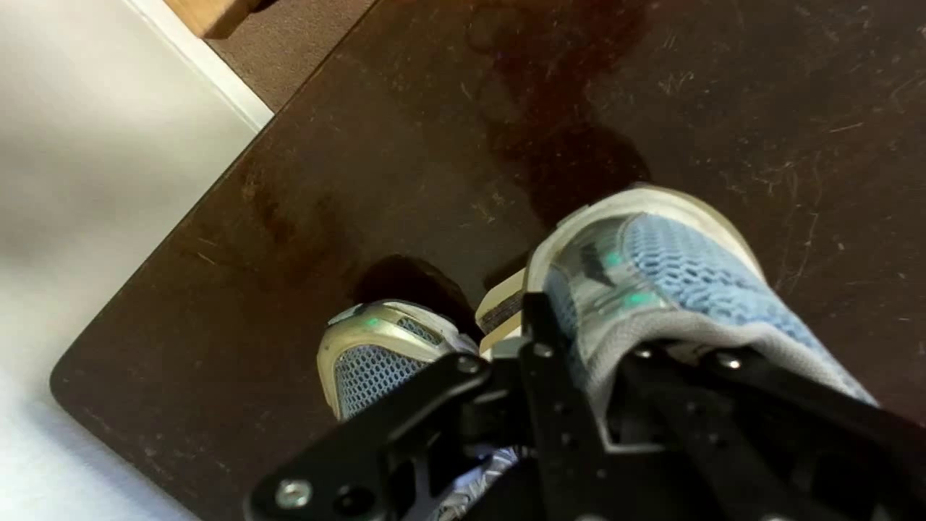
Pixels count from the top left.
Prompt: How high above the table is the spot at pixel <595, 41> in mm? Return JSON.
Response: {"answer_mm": 0}

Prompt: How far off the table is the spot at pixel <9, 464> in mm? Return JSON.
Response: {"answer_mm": 21}

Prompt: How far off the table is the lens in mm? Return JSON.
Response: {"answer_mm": 304}

